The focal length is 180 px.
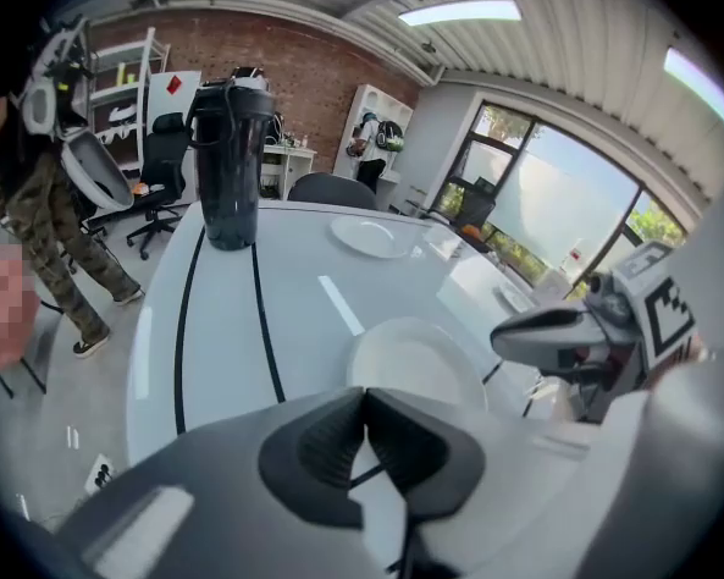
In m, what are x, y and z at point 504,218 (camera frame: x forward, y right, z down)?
(2.269, 2.137, -1.090)

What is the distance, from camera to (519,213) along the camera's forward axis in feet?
6.83

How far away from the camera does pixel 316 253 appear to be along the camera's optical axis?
0.27 metres

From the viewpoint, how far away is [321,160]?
8.641 feet

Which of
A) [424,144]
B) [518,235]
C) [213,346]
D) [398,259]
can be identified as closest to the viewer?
[213,346]

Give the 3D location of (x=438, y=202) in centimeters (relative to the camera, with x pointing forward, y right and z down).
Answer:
(313.4, 143.2, -164.3)

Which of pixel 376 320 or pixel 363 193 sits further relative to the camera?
pixel 363 193

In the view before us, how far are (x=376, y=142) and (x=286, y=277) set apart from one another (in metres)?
2.56

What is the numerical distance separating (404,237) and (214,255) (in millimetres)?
378

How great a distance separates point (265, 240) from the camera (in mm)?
250

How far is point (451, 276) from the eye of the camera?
0.36m

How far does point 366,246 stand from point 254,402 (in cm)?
28.6

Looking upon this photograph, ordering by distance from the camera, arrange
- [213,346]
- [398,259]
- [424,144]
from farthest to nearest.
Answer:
[424,144] → [398,259] → [213,346]

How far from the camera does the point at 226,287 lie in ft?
0.56

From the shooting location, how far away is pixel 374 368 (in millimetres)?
157

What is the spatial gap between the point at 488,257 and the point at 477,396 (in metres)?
2.79

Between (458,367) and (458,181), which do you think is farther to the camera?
(458,181)

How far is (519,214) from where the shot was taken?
2.08 meters

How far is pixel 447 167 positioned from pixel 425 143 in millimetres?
585

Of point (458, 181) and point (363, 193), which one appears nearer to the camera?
point (363, 193)

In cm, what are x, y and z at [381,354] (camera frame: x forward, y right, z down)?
(17.0, 1.9, 6.3)

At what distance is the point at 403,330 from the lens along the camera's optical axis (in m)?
0.20

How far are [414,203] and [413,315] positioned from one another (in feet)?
10.12
